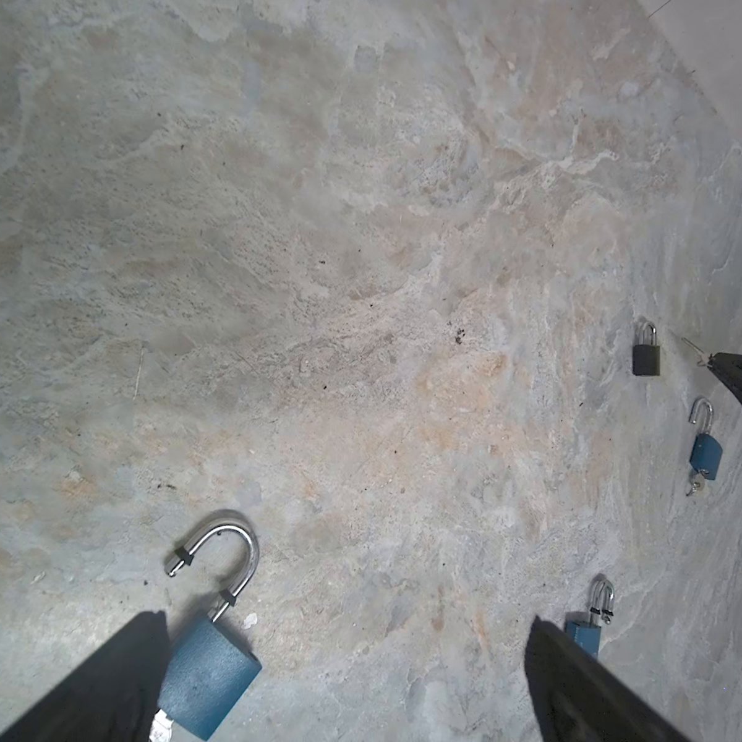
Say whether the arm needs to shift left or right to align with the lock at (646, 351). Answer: right
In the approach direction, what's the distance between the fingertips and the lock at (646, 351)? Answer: roughly 12.4 inches
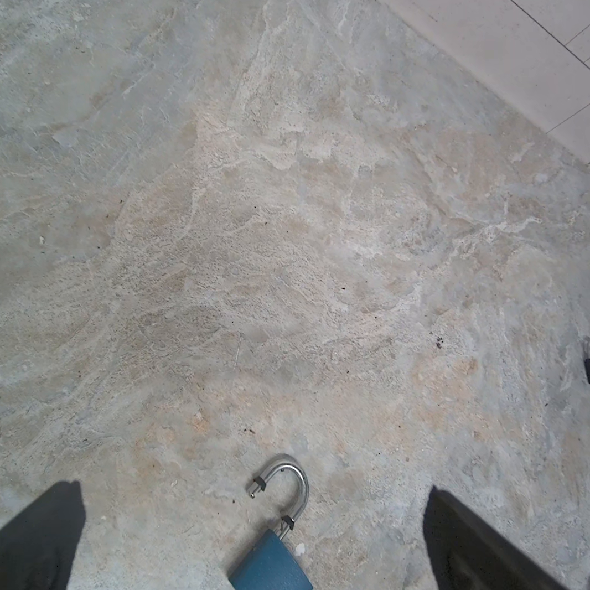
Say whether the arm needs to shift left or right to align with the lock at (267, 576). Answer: right
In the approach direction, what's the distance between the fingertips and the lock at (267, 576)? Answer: roughly 2.9 inches
